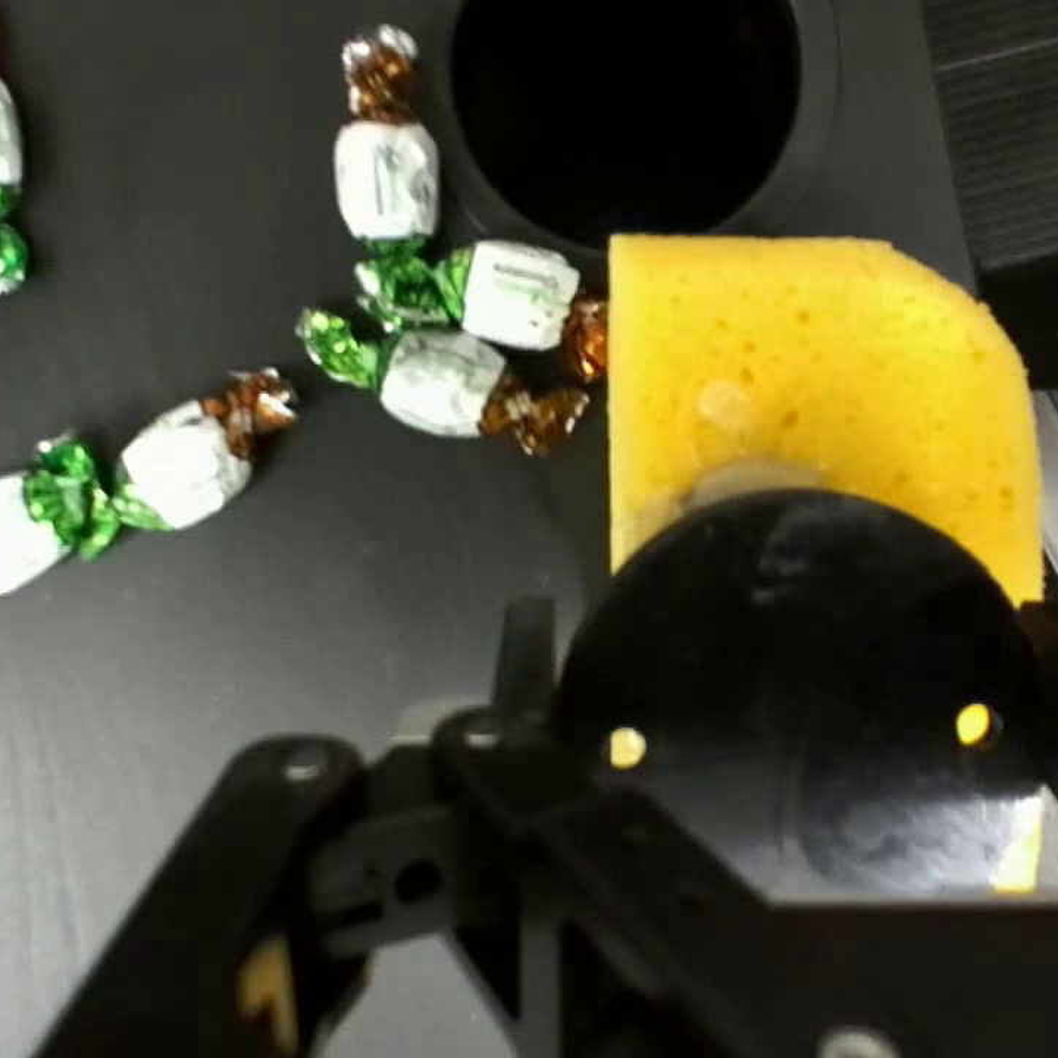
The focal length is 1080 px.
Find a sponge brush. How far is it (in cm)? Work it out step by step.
Pixel: (832, 368)
Endpoints: (609, 417), (1035, 424)
Size in the image = √((1035 - 609)² + (424 - 417)²) = 426 px
Physical size ≈ 6.6 cm
Distance from the camera = focal length · physical size / size in the image = 1080 · 6.6 / 426 = 16.7 cm
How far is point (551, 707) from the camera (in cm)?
13.0
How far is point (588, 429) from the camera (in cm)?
23.6
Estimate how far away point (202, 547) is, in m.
0.239
